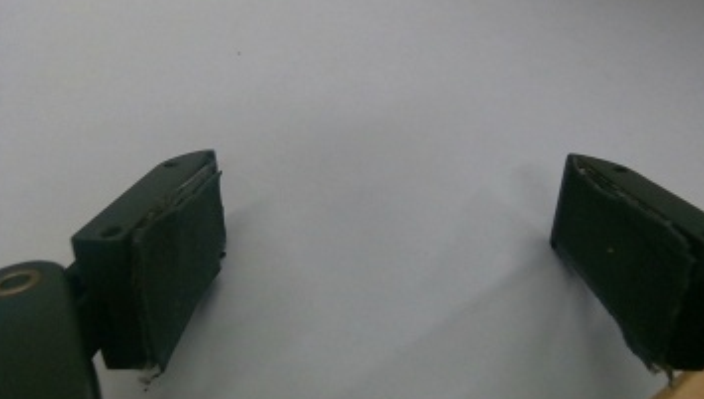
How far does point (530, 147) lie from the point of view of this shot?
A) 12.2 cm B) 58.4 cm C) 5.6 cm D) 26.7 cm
A
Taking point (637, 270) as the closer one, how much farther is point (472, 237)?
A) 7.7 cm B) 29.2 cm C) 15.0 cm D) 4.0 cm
D
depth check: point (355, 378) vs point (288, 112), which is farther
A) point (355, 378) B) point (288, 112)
B
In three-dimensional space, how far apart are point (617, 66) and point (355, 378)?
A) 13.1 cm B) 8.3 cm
A
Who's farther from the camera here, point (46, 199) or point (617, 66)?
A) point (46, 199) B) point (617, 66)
B
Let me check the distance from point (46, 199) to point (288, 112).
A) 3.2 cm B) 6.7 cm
B
